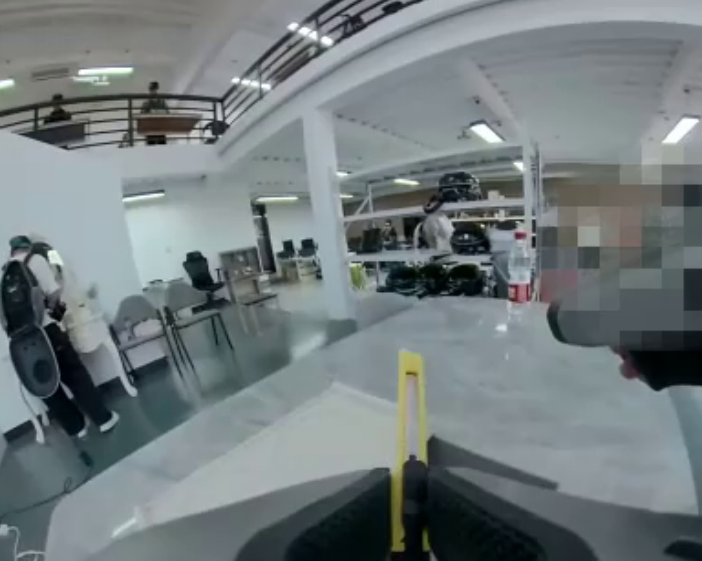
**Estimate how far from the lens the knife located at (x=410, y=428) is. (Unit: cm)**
Measured from the camera, the knife located at (x=410, y=428) is 11.9 cm away.

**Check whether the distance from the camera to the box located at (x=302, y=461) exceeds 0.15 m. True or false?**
true

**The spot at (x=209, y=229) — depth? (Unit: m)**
The range from the camera to the spot at (x=209, y=229) is 4.988 m.

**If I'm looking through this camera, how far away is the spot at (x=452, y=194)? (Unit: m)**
From the lens, the spot at (x=452, y=194) is about 2.111 m away.

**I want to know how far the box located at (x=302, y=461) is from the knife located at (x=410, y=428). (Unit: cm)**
The distance of the box located at (x=302, y=461) from the knife located at (x=410, y=428) is about 14.2 cm.

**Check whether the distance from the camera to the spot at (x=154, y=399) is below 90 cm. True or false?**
false

